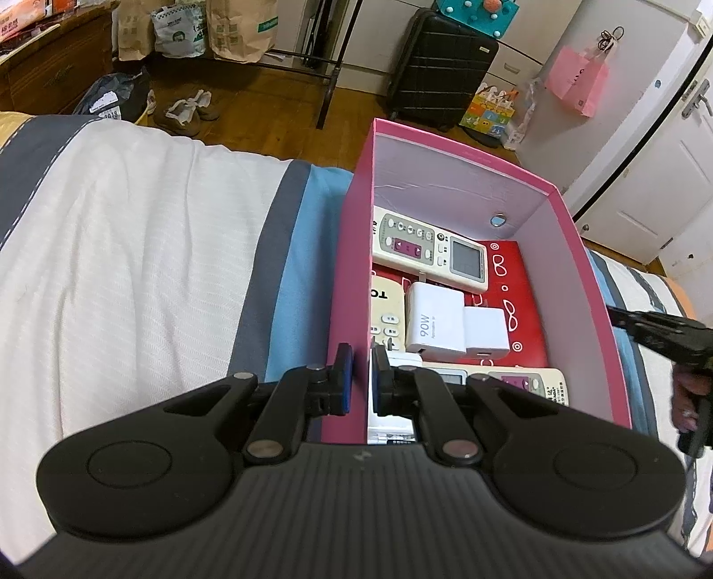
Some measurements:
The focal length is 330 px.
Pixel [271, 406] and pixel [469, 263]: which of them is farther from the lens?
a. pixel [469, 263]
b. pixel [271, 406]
a
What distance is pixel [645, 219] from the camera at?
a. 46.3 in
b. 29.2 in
a
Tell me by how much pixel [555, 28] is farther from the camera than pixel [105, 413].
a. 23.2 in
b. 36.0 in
b
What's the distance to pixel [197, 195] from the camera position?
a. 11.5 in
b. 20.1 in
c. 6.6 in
a
